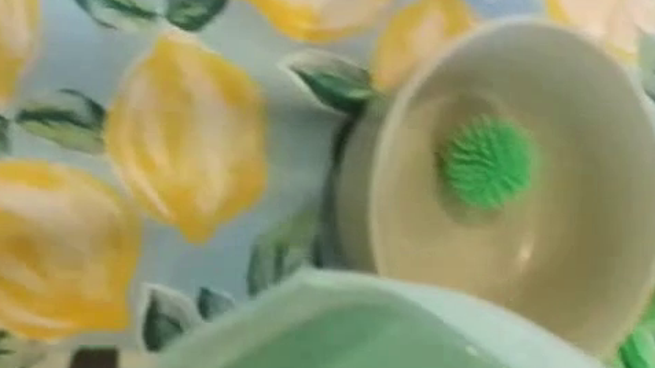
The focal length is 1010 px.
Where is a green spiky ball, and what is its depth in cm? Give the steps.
Location: (488, 165)
Edge pixels: (453, 196), (520, 129)
Size in the image = sqrt((520 - 453)**2 + (196 - 129)**2) = 95 px
Real size ~ 4.1 cm
Depth = focal length * real size / size in the image = 1010 * 4.1 / 95 = 43.6 cm
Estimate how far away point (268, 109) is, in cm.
41.8
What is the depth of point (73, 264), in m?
0.39
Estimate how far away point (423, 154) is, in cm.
43.0
